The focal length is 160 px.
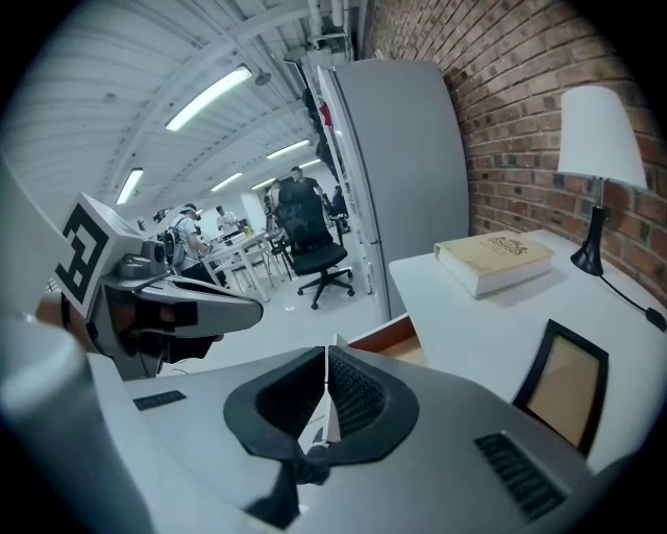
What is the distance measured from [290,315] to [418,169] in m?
1.550

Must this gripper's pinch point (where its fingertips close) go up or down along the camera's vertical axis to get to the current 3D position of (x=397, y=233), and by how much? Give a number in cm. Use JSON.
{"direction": "up", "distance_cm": 21.8}

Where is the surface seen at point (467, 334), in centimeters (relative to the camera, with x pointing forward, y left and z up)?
(16.9, -18.6, -9.1)

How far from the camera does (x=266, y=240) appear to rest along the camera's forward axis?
2074 millimetres

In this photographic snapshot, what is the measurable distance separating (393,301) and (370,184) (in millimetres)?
644

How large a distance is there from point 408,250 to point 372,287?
75.5 cm

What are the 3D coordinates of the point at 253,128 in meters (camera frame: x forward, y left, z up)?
(2.221, 1.479, 2.630)

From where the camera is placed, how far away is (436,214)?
2.130ft

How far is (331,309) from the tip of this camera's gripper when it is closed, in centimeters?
137.2

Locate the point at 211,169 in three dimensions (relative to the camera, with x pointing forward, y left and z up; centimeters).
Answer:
(324.9, 328.8, 268.1)

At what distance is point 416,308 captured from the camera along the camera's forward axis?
24.8 centimetres

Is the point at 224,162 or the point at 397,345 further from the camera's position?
the point at 224,162

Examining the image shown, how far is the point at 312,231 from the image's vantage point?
1662 millimetres

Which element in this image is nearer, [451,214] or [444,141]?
[444,141]

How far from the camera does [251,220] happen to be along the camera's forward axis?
13.734ft

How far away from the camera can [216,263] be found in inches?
77.09

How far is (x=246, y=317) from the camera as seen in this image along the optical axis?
0.420 ft

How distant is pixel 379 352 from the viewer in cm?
48.2

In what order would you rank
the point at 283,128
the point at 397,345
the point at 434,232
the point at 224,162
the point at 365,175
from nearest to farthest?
1. the point at 397,345
2. the point at 365,175
3. the point at 434,232
4. the point at 283,128
5. the point at 224,162

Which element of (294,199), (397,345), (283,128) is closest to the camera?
(397,345)

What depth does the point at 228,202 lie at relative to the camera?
4.100 metres

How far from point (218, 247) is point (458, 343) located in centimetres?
230.9

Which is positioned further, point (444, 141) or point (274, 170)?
point (274, 170)

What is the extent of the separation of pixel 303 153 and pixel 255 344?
175.69 inches

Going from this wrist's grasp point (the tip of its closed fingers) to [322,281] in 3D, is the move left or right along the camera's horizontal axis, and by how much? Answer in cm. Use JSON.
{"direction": "left", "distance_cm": 9.5}

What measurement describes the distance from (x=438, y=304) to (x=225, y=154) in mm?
4841

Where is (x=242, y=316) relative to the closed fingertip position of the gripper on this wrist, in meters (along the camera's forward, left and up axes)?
(0.018, 0.072, 0.011)
